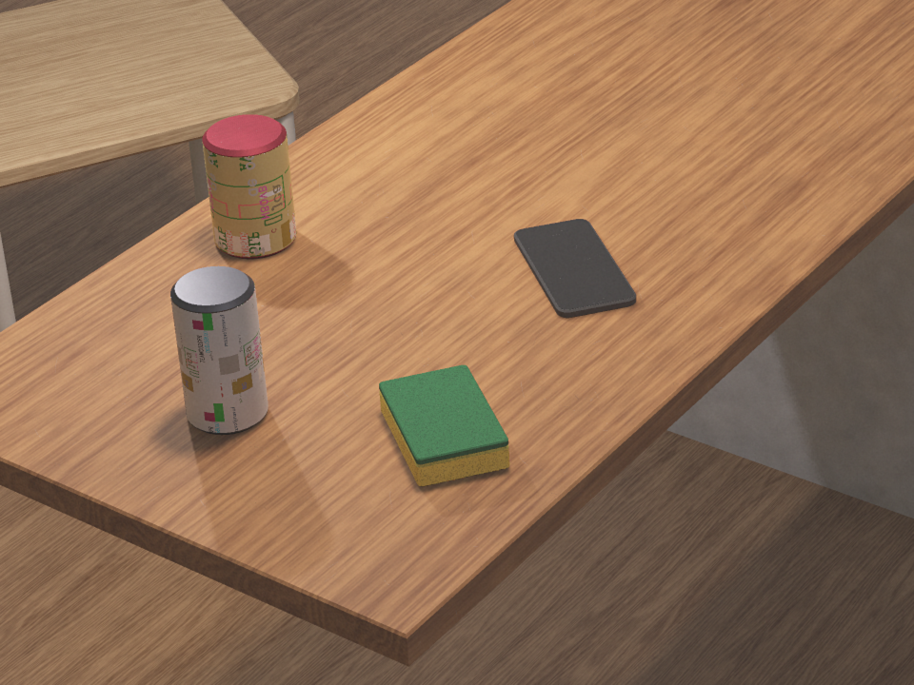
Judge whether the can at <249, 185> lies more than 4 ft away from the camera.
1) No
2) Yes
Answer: 2
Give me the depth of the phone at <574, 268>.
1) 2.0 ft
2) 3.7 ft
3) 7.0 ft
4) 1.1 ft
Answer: 3
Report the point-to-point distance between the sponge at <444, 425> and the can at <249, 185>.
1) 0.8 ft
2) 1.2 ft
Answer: 2
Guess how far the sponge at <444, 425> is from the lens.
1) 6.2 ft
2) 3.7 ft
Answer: 1
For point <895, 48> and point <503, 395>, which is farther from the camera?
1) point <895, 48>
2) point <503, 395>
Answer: 1
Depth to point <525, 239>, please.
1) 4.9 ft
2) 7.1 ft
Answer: 2
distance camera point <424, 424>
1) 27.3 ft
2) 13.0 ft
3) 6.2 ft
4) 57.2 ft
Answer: 3
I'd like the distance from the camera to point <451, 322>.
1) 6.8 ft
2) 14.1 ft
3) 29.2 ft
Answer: 1
